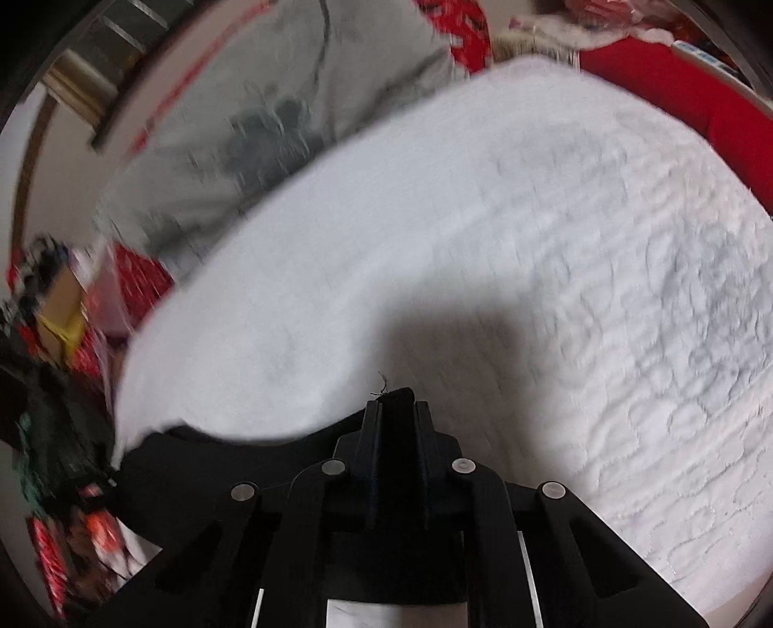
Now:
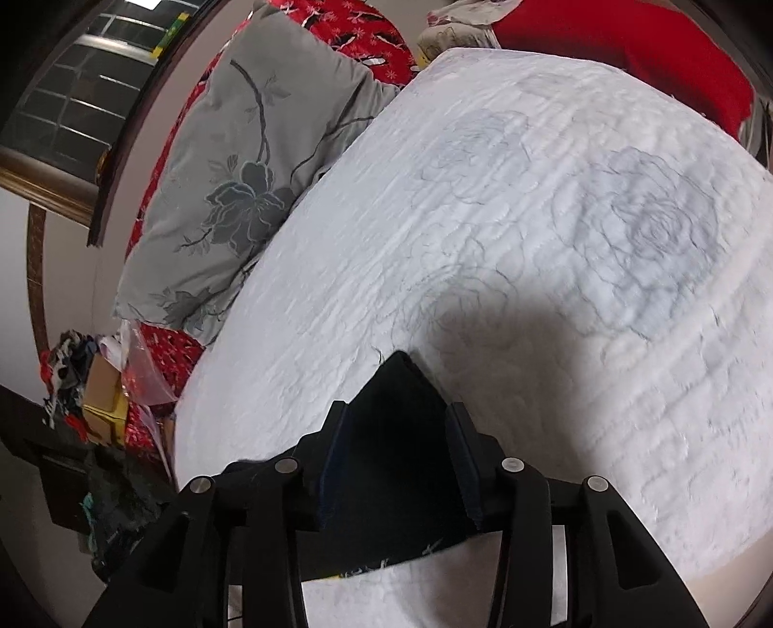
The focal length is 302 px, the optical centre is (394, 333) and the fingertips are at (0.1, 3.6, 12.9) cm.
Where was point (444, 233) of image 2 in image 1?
[521, 236]
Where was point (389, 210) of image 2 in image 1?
[450, 191]
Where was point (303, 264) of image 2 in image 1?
[319, 224]
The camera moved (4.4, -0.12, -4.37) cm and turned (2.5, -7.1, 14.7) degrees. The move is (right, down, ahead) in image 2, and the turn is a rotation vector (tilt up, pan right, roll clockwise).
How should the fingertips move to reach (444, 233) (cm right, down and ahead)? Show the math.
Match in image 1: (521, 236)
Lens distortion: too large to triangulate
Depth ≈ 19.6 cm
Right of the camera ≈ 3.4 cm
Down from the camera ≈ -6.8 cm
From the fingertips = (right, down, depth) - fingertips = (3.4, -6.8, 19.6) - (0.1, 3.6, 12.9) = (3.3, -10.4, 6.7) cm
Between the fingers? no
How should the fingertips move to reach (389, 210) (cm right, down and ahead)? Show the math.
Match in image 1: (450, 191)
Lens distortion: small
Without the rotation = (450, 191) rotated by (-2.5, 7.1, -14.7) degrees = (451, 189)
Parallax in x = 451 - 389 = 62 px
Pixels from centre = 451 - 394 = 57 px
Depth = (focal length · move right - pixels from centre · move ahead) / parallax = (302 · 4.4 - 57 · (-4.37)) / 62 = (1328.8 - (-249.09)) / 62 = 1577.89 / 62 = 25.4 cm
Right of the camera ≈ -0.5 cm
Down from the camera ≈ -11.0 cm
From the fingertips = (right, down, depth) - fingertips = (-0.5, -11.0, 25.4) - (0.1, 3.6, 12.9) = (-0.6, -14.6, 12.5) cm
Between the fingers? no
